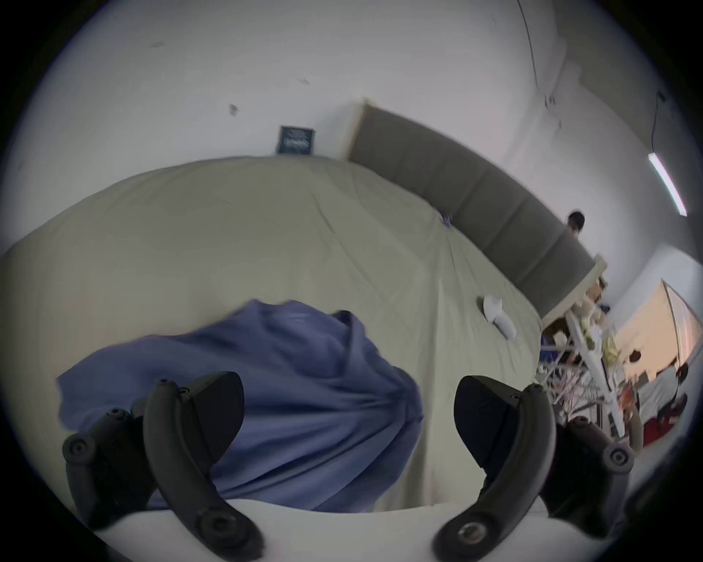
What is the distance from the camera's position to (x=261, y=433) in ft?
0.530

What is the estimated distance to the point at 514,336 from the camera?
0.466 meters

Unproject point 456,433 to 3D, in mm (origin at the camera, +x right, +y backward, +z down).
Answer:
(168, -249, 246)

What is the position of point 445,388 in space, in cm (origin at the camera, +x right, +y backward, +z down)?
(16.1, -30.3, 18.4)

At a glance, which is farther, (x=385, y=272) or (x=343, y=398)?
(x=385, y=272)

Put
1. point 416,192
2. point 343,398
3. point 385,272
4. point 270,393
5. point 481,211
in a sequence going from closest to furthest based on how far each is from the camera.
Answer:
point 270,393 → point 343,398 → point 385,272 → point 481,211 → point 416,192

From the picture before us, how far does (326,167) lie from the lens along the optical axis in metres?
0.799

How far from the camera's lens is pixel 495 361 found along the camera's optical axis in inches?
15.44

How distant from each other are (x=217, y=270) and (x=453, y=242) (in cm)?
68.6

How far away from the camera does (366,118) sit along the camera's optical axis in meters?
0.804

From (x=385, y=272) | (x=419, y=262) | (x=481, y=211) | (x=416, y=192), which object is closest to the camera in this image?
(x=385, y=272)

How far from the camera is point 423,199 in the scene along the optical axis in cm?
74.5

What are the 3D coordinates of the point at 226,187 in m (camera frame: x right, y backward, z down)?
(-0.335, -0.451, -0.253)

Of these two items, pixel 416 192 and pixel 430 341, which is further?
pixel 416 192

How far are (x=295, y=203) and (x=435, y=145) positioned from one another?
579mm

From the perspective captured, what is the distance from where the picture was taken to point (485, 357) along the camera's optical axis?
0.388 metres

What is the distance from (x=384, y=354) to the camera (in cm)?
30.8

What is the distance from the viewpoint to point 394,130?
0.733 metres

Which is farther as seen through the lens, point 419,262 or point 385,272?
point 419,262

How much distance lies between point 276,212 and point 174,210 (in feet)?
0.807

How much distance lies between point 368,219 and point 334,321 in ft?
1.247

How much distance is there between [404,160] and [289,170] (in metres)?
0.462

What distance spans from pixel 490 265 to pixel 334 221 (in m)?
0.554
